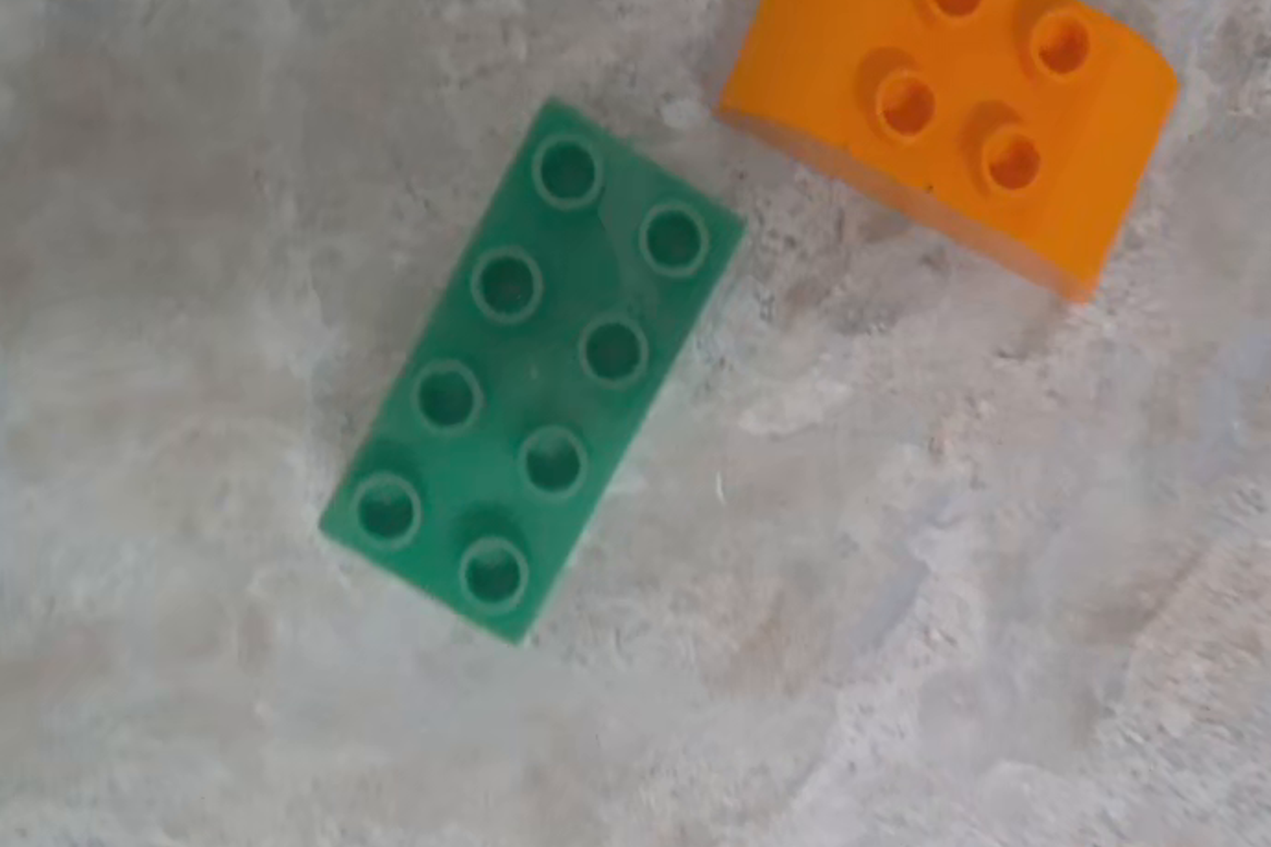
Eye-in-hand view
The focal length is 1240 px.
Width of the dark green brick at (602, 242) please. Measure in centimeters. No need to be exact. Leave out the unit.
3
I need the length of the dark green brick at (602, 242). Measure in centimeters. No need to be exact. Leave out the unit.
6
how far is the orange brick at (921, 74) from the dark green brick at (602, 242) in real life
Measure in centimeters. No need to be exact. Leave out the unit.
5
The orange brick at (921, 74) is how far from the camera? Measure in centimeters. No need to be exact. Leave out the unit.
17
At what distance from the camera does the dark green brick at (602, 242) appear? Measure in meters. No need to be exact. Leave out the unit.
0.17
